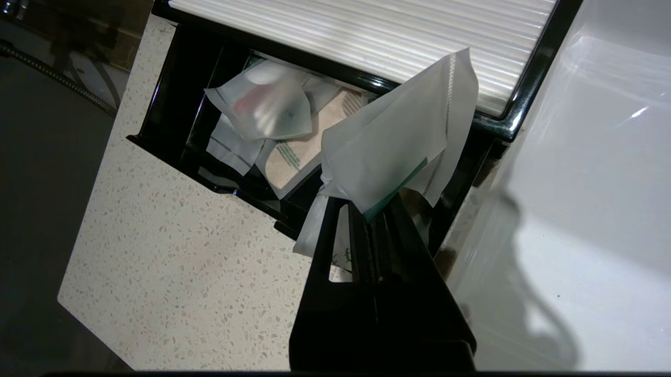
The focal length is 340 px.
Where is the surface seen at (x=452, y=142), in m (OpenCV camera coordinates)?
(0.040, -0.016, 0.116)

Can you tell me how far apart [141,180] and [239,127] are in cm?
15.9

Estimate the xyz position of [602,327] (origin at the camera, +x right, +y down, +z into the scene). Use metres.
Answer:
(0.200, 0.105, 0.249)

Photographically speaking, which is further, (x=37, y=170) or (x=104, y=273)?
(x=37, y=170)

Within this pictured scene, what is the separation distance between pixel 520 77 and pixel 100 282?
0.368m

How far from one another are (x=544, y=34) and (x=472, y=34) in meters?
0.027

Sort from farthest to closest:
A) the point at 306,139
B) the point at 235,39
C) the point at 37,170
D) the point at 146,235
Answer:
1. the point at 37,170
2. the point at 146,235
3. the point at 306,139
4. the point at 235,39

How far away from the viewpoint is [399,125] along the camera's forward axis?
105 mm

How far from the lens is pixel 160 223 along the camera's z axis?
28.6 cm

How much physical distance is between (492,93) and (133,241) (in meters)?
0.304

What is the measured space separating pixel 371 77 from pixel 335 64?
0.019 m

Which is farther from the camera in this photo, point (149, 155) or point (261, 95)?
point (149, 155)

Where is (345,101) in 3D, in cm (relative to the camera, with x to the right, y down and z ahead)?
(0.6, -5.3, 20.7)

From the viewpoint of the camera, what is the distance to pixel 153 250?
0.944 feet

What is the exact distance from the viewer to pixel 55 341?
35.25 inches

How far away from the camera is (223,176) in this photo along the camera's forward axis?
0.773 feet

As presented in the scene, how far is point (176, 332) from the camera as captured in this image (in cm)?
27.5

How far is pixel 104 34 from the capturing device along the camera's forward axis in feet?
2.290

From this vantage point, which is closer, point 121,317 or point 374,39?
point 374,39

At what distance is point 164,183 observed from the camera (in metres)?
0.285

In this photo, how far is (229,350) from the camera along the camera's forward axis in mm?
256

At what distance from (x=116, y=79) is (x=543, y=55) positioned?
0.754 meters

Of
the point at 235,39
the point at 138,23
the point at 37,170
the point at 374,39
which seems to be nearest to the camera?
the point at 374,39
